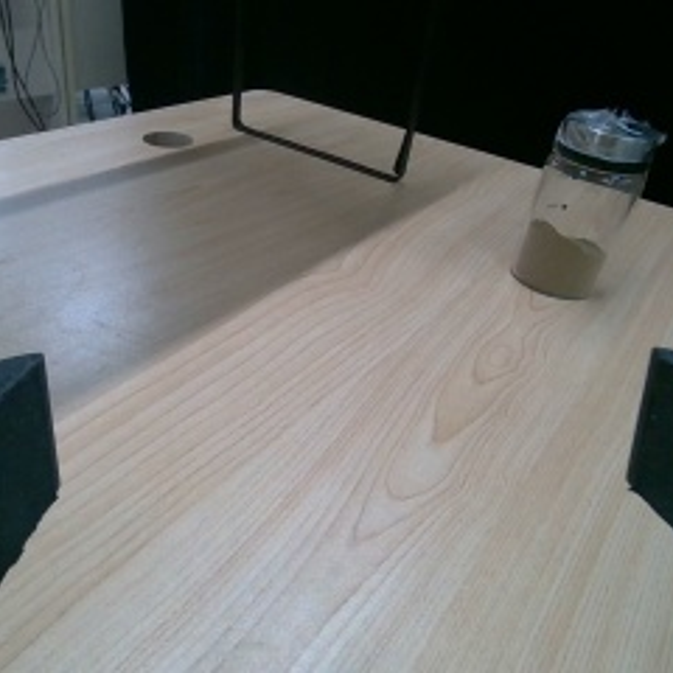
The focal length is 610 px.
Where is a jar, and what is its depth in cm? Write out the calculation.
Position in the image: (581, 208)
Endpoints: (545, 292), (619, 113)
Size in the image = sqrt((619 - 545)**2 + (292 - 113)**2) = 194 px
Physical size ~ 12.4 cm
Distance from the camera = focal length * physical size / size in the image = 610 * 12.4 / 194 = 39.0 cm
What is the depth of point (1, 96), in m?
1.57
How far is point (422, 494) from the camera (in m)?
0.27
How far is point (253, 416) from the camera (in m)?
0.31
